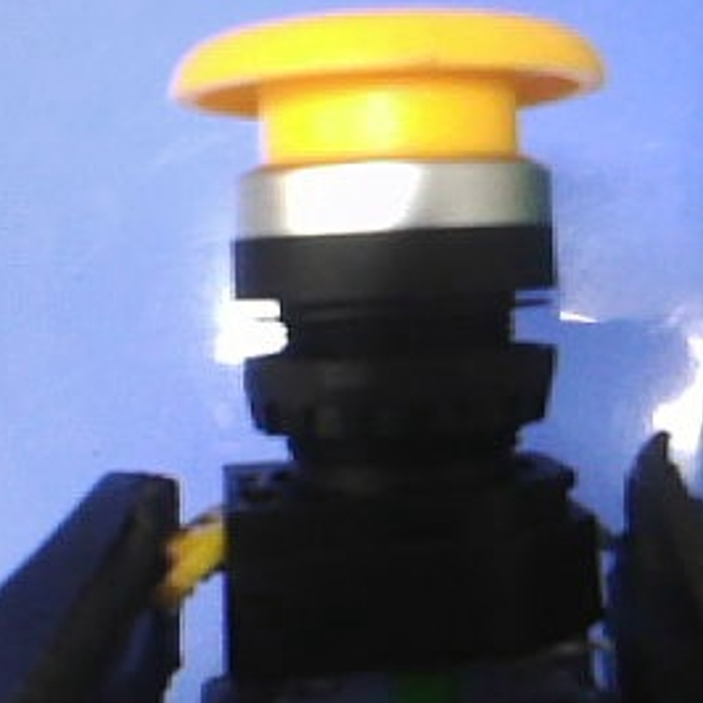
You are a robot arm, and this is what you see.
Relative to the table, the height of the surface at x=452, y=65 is 7.9 centimetres.
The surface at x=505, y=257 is 7.2 centimetres above the table.
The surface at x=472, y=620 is 7.7 centimetres above the table.
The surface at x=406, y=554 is 7.8 centimetres above the table.
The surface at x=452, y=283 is 7.6 centimetres above the table.
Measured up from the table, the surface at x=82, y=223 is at 0.0 centimetres.
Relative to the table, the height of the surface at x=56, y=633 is 9.9 centimetres.
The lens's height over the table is 18.3 centimetres.
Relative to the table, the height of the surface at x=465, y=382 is 7.4 centimetres.
